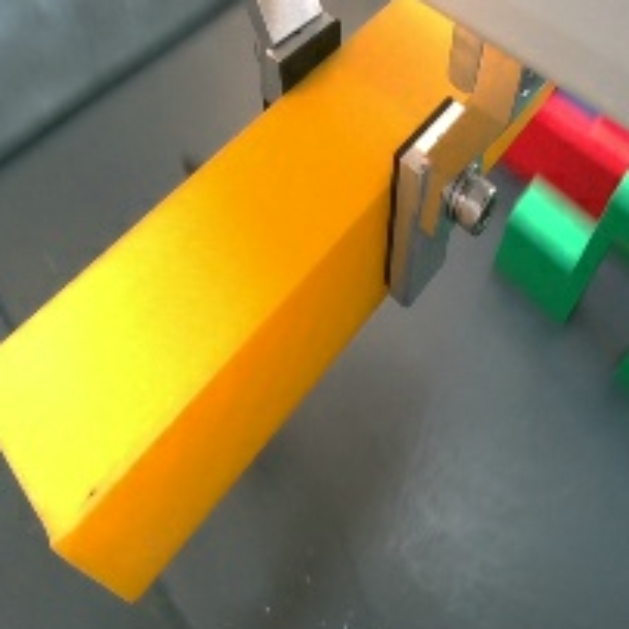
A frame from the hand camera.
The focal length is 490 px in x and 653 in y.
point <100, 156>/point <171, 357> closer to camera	point <171, 357>
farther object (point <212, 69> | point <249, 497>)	point <212, 69>
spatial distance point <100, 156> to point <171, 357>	0.377 meters
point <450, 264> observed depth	0.366 meters
